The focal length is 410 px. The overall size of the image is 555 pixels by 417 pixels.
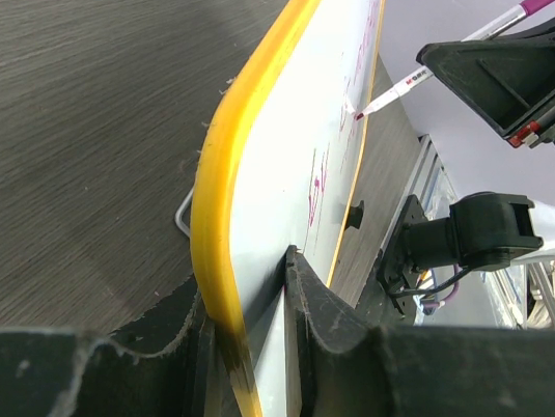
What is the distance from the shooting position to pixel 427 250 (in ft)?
1.73

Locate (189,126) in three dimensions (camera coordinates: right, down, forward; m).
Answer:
(-0.068, -0.064, 0.313)

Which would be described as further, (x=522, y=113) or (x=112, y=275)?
(x=522, y=113)

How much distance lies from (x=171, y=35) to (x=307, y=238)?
222 mm

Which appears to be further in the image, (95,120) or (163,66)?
(163,66)

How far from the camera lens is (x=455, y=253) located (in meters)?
0.50

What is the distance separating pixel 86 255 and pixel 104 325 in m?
0.04

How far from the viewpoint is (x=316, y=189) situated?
19.6 cm

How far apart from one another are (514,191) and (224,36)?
0.65 m

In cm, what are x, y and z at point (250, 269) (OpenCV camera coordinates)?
(-0.7, 1.6, 10.6)

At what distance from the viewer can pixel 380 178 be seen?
56.9cm

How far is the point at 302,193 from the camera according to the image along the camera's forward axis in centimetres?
16.0

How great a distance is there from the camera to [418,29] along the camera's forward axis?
0.68m

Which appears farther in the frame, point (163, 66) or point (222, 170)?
point (163, 66)

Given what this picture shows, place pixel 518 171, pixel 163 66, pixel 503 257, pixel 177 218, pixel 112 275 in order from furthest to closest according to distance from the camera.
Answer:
pixel 518 171
pixel 503 257
pixel 163 66
pixel 177 218
pixel 112 275

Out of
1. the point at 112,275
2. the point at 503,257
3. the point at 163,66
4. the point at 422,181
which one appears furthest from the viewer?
the point at 422,181

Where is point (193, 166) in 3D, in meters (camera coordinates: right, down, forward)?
(-0.064, -0.032, 0.305)

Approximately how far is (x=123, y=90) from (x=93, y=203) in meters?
0.09

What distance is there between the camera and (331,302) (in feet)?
0.33

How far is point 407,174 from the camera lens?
65.7 centimetres

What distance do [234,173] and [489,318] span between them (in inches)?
34.16

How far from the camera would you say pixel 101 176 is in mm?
245

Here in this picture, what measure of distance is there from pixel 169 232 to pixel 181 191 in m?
0.03
